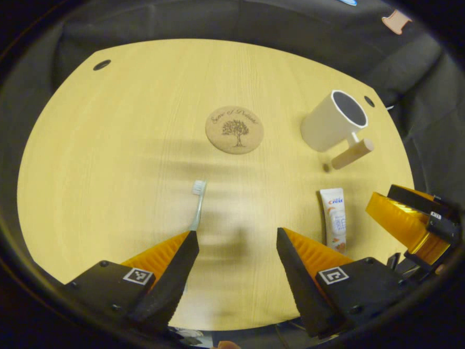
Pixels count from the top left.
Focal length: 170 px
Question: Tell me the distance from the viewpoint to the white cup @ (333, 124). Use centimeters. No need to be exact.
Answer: around 22 cm

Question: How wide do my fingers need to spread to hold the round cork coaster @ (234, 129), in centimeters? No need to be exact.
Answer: around 9 cm

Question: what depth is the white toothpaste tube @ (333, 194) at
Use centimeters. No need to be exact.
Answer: around 25 cm

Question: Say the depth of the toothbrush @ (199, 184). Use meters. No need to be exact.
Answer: around 0.23 m

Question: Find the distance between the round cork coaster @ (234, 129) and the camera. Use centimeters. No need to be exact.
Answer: around 27 cm

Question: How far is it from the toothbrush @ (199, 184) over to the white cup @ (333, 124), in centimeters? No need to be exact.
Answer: around 22 cm

